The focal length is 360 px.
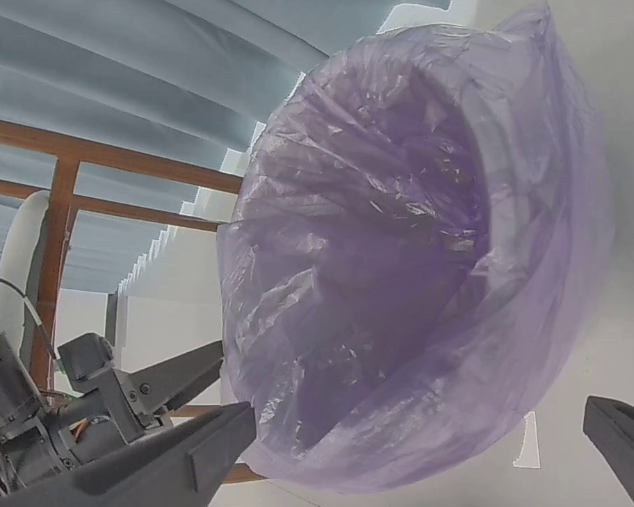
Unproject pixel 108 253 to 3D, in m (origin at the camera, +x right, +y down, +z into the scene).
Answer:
(-1.118, 0.012, 1.873)

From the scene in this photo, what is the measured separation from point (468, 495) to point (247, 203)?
14.69 inches

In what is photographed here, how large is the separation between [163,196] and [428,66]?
1153 mm

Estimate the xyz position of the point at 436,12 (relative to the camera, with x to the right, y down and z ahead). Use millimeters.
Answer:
(166, -377, 467)

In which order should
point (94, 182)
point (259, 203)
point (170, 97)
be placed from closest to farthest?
point (259, 203) < point (170, 97) < point (94, 182)

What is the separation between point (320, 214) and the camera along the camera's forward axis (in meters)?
0.253

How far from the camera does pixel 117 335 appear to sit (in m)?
3.078

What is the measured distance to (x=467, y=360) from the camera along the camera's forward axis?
0.342 feet

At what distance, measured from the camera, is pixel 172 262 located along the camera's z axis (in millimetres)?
1446

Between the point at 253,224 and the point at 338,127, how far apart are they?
0.305ft

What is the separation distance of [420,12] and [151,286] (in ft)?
5.643

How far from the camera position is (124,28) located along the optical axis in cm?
54.3

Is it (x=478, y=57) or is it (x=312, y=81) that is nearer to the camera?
(x=478, y=57)

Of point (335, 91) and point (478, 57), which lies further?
point (335, 91)

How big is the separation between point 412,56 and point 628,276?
0.856 ft

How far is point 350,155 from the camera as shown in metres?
0.239

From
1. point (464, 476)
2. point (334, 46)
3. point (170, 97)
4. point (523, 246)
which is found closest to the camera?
point (523, 246)

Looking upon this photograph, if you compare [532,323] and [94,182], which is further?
[94,182]

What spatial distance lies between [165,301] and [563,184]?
1.591 meters

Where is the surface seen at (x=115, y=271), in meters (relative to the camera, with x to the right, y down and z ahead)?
(-1.301, 0.125, 2.266)

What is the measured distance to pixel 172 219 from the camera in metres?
0.824

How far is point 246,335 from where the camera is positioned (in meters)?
0.236

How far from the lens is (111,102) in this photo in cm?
69.9
